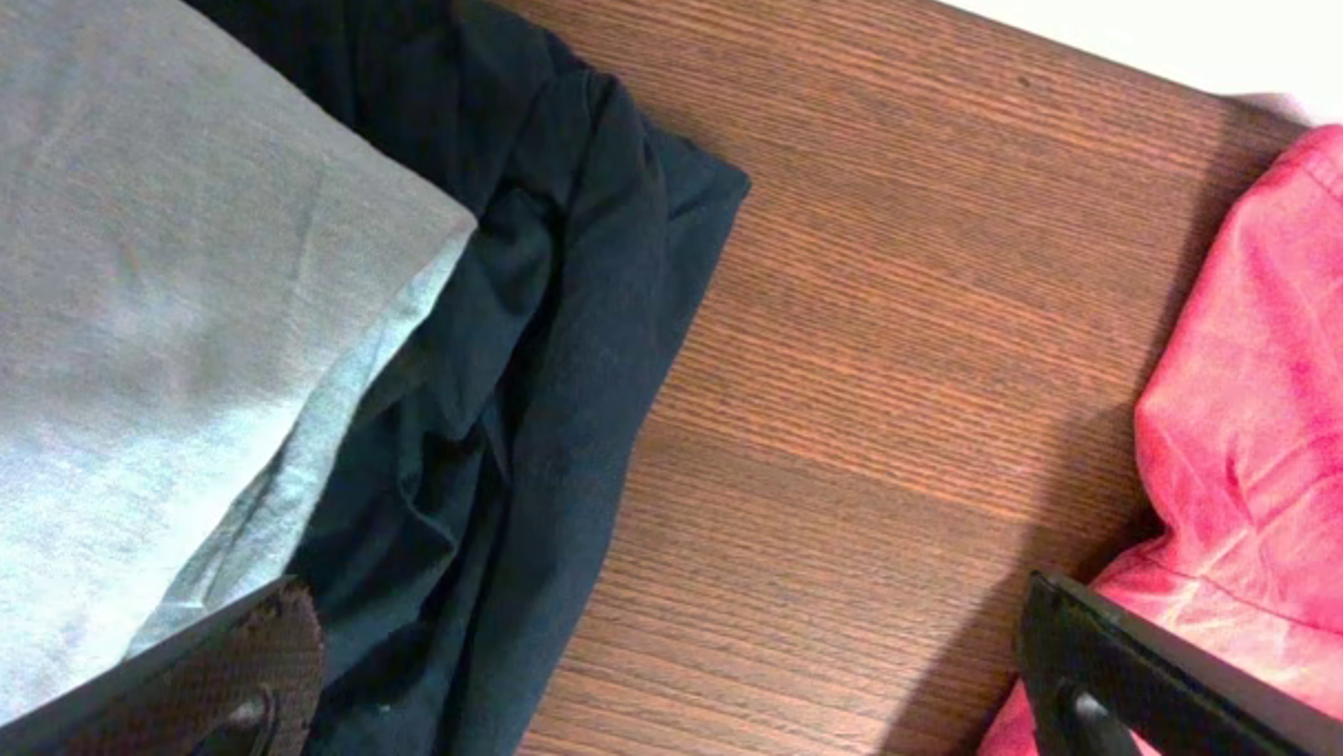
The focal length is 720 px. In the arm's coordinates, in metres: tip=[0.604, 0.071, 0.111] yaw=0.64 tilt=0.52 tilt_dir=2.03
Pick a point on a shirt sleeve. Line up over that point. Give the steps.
Shirt sleeve: at (1270, 404)
Going straight down, the gripper lands at: (627, 494)
Error right in the picture ≈ 0.201 m
Error up in the picture ≈ 0.030 m
Picture right, in the arm's axes = (cos(yaw), sin(yaw)) = (cos(0.64), sin(0.64)) = (0.802, 0.597)
Picture up, in the arm's axes = (-sin(yaw), cos(yaw)) = (-0.597, 0.802)
Move = error right × picture right + error up × picture up = 0.201 × (0.802, 0.597) + 0.030 × (-0.597, 0.802) = (0.143, 0.144) m
Target = tip + move = (0.604, 0.071) + (0.143, 0.144) = (0.747, 0.215) m
Distance to move = √(0.143² + 0.144²) = 0.203 m
Lined up already (within 0.02 m)? 0.203 ≥ 0.02, so no
